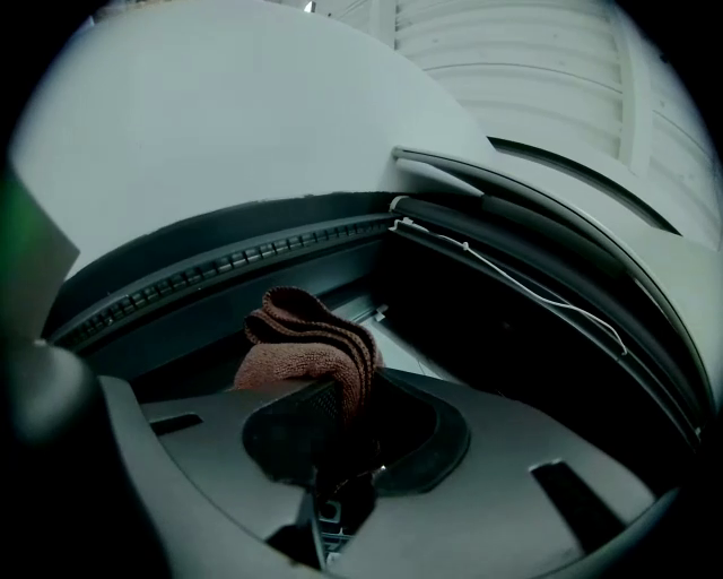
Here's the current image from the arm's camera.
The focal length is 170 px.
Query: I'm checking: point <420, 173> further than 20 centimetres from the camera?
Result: yes
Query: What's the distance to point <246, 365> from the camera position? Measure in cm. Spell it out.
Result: eight centimetres
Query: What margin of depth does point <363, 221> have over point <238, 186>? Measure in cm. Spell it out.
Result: eight centimetres
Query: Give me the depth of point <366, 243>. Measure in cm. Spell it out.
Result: twenty-four centimetres
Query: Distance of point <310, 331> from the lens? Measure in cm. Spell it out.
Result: ten centimetres
